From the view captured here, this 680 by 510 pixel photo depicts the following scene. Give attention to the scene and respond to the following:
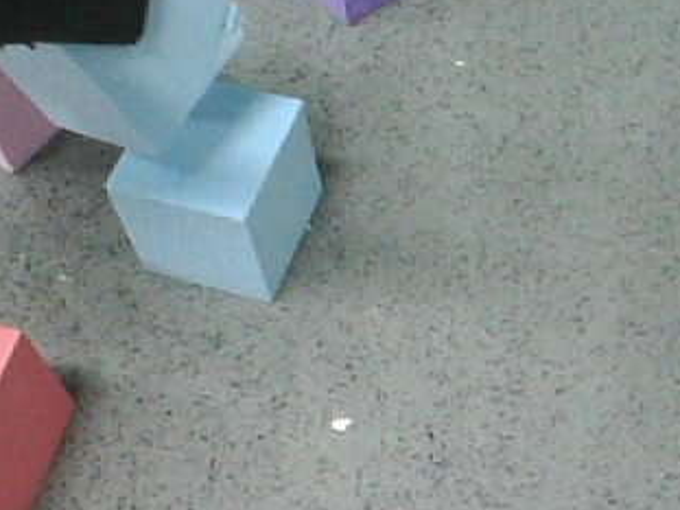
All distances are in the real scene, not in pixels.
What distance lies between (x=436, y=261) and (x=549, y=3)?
0.512ft

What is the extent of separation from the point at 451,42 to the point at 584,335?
17.0 cm

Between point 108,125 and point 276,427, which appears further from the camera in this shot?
point 276,427

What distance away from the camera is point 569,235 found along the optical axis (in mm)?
450

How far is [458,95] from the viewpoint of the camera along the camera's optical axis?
0.50 m

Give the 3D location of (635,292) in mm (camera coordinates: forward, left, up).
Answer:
(430, -118, -15)

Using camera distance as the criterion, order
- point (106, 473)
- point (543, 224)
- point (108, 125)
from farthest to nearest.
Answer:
1. point (543, 224)
2. point (106, 473)
3. point (108, 125)

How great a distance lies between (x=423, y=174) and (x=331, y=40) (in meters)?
0.10

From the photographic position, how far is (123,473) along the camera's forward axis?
410mm

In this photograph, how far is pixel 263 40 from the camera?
0.53 metres

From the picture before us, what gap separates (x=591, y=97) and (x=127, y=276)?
221mm

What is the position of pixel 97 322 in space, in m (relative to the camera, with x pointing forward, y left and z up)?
(0.451, 0.102, -0.029)

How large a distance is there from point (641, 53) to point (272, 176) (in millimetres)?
195

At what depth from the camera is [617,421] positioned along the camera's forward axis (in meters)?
0.40

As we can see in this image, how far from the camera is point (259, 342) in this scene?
436 millimetres

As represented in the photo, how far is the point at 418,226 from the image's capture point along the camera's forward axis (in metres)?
0.46

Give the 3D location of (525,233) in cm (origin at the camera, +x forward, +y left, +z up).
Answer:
(45.3, -7.8, 0.9)

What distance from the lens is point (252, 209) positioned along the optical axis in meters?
0.40

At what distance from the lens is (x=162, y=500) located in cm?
40.2

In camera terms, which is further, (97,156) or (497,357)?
(97,156)

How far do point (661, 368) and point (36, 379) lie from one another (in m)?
0.23

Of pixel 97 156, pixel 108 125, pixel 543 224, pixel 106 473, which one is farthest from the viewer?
pixel 97 156
